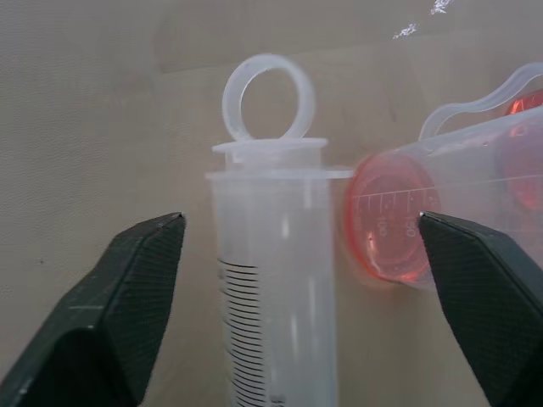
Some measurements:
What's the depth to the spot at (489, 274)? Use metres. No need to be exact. It's 0.07 m away.
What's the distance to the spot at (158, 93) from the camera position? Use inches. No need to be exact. 5 in or so.
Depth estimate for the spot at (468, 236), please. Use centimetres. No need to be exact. About 8 cm from the camera.
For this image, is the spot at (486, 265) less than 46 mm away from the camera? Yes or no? No
